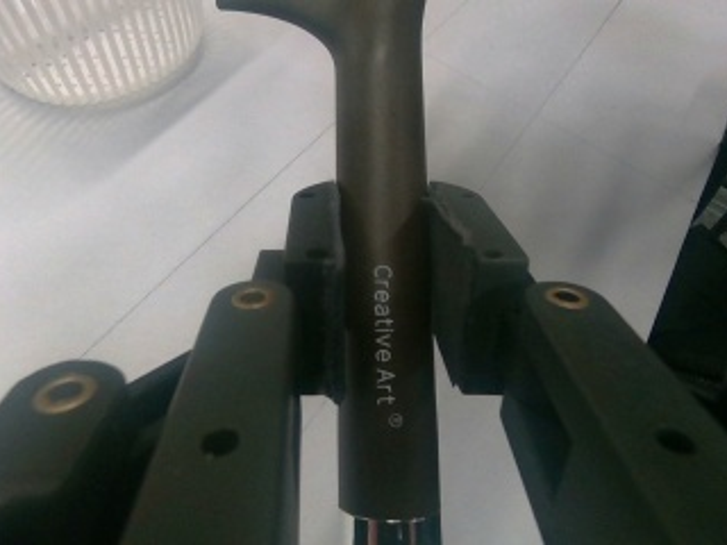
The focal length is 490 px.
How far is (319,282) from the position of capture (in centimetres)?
8.4

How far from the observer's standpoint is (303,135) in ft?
0.910

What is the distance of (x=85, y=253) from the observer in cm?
22.3

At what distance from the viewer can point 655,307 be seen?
0.252 metres

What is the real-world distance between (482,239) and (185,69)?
0.267m

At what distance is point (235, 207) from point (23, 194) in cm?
10.2

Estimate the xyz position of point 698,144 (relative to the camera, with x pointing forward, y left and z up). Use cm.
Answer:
(32.3, -21.7, 8.3)

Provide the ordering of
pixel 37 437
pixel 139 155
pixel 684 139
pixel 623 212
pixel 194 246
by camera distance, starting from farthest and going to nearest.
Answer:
pixel 684 139, pixel 623 212, pixel 139 155, pixel 194 246, pixel 37 437

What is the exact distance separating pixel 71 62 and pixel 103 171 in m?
0.054

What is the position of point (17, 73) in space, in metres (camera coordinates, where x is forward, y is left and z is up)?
(0.241, 0.175, 0.101)

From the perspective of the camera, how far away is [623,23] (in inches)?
15.08

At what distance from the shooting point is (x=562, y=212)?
27.6 cm

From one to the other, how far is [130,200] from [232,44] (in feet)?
0.435

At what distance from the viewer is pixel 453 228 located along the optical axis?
0.094m

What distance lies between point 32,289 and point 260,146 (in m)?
0.131

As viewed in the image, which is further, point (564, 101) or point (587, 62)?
point (587, 62)

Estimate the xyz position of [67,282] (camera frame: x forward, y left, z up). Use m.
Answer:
(0.215, 0.133, -0.005)

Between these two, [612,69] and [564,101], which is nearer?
[564,101]

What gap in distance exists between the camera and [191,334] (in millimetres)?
211

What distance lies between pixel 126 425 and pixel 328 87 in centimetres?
27.3

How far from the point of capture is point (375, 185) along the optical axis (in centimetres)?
10.5

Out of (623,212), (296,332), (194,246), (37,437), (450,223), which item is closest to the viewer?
(37,437)

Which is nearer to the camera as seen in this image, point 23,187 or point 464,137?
point 23,187
